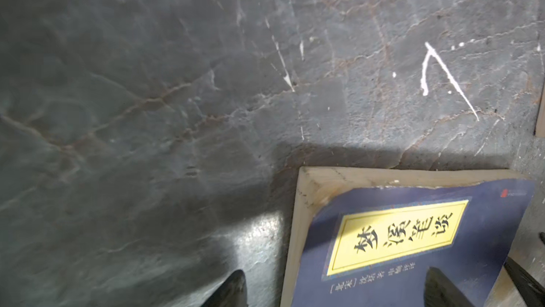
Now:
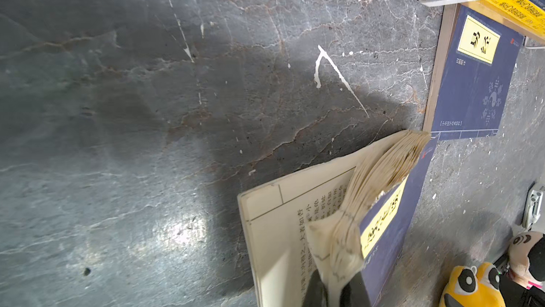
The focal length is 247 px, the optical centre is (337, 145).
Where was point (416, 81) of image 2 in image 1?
[532, 65]
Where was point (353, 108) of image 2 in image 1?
[462, 113]
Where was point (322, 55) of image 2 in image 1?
[430, 53]
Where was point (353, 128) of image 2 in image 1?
[461, 137]
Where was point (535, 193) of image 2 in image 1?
out of view
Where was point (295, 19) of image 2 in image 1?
[400, 14]
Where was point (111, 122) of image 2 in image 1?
[215, 178]
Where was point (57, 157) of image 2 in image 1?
[168, 226]
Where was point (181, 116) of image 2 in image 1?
[285, 158]
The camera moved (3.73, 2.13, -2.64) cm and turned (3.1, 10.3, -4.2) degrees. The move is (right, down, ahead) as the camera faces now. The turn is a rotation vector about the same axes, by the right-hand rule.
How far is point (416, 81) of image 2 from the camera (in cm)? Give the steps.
In image 1: (532, 65)
Lens distortion: small, but non-square pixels can throw off triangulation
Depth ≈ 23.5 cm
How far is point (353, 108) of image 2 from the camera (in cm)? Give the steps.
In image 1: (462, 113)
Lens distortion: small
Corrected for the turn = (462, 113) rotated by (-3.1, -10.3, 4.2) degrees = (411, 135)
Disparity in x = 411 - 353 = 58 px
Pixels from centre = 411 - 337 = 74 px
Depth = (focal length · move right - pixels from centre · move ahead) / disparity = (247 · 3.73 - 74 · (-2.64)) / 58 = (921.31 - (-195.36)) / 58 = 1116.67 / 58 = 19.3 cm
